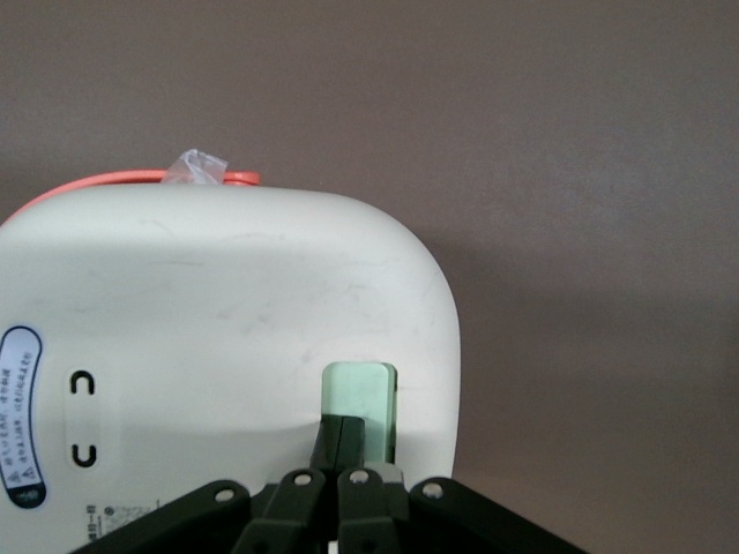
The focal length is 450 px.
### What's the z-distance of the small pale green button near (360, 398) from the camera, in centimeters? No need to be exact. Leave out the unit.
15

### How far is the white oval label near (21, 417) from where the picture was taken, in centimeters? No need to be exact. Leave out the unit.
14

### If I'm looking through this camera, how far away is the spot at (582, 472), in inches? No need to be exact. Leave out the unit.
14

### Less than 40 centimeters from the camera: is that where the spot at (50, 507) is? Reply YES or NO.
YES

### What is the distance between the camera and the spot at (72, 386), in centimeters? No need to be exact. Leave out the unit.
15

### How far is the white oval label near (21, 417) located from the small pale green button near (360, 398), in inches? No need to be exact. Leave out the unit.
4

